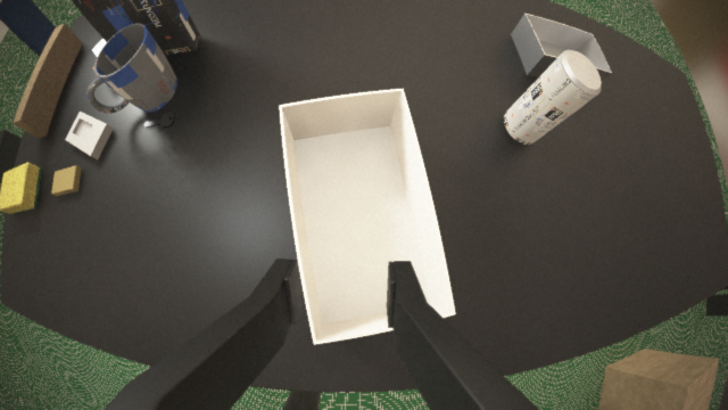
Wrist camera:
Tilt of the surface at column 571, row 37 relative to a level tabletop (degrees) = 90°
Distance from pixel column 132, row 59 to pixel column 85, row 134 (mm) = 180 mm
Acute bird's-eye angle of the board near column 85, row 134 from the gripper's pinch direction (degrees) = 21°
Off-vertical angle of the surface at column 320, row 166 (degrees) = 90°
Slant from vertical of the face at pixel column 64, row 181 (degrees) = 90°
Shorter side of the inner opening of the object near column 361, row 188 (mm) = 106 mm
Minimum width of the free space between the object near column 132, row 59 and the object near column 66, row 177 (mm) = 91 mm
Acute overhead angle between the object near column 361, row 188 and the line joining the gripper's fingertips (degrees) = 79°
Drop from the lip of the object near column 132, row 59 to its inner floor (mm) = 96 mm
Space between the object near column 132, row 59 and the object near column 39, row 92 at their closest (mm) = 200 mm
